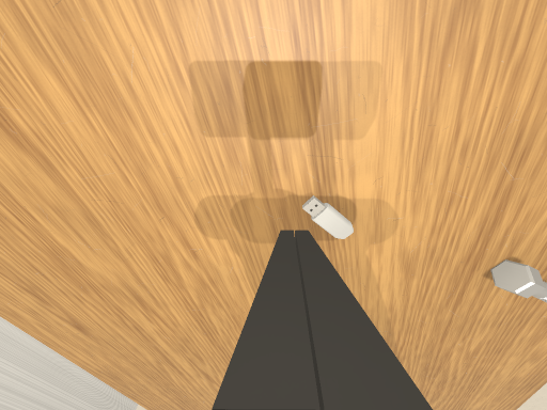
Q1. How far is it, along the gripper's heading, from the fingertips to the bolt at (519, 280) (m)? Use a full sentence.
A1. Only counting the approach direction, the bolt at (519, 280) is forward of the fingertip plane by 0.029 metres.

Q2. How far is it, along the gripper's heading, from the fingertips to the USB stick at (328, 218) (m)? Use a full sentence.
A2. Only counting the approach direction, the USB stick at (328, 218) is forward of the fingertip plane by 0.043 metres.

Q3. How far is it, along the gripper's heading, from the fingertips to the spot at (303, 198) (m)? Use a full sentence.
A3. Only counting the approach direction, the spot at (303, 198) is forward of the fingertip plane by 0.053 metres.

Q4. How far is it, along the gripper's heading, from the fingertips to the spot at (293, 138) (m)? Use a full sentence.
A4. Only counting the approach direction, the spot at (293, 138) is forward of the fingertip plane by 0.054 metres.

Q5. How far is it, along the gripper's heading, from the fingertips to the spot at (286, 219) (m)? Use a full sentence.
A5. Only counting the approach direction, the spot at (286, 219) is forward of the fingertip plane by 0.053 metres.

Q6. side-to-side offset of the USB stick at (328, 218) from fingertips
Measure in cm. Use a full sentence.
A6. The side offset from the fingertips to the USB stick at (328, 218) works out to 3.0 centimetres right.

